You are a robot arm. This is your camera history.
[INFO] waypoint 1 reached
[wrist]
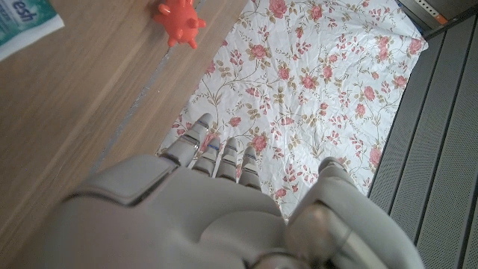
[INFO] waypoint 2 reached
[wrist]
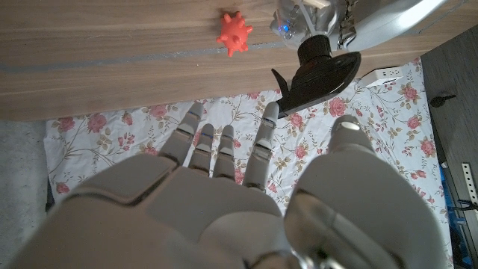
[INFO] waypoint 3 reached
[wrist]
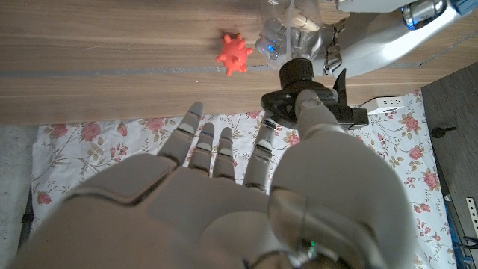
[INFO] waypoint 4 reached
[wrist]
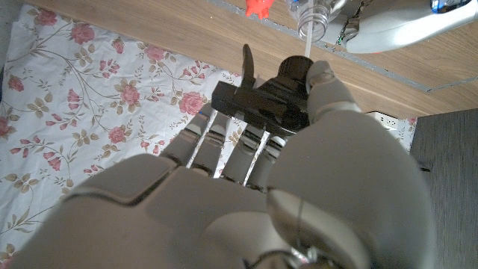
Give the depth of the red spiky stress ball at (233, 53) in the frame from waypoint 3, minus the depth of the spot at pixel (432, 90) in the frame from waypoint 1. -115.1 cm
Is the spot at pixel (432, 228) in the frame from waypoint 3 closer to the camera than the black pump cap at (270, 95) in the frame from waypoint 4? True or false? False
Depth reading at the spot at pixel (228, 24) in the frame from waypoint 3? 28.6 cm
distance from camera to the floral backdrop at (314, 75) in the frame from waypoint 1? 70.5 cm
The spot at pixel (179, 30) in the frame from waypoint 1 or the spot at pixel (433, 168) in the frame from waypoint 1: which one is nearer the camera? The spot at pixel (179, 30) in the frame from waypoint 1
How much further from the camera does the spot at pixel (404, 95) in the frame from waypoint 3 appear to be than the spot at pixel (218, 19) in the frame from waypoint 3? 46.6 cm
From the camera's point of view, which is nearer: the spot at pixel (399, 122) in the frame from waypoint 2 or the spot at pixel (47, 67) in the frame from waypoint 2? The spot at pixel (47, 67) in the frame from waypoint 2
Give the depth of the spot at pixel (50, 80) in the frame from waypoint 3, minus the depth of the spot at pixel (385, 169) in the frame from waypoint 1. -101.8 cm
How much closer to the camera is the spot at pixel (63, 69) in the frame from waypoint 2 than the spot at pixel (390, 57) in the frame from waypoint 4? 5.7 cm
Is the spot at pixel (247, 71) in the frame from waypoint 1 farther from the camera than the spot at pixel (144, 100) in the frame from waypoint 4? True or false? True
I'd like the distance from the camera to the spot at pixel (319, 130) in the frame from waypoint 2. 71.5 cm
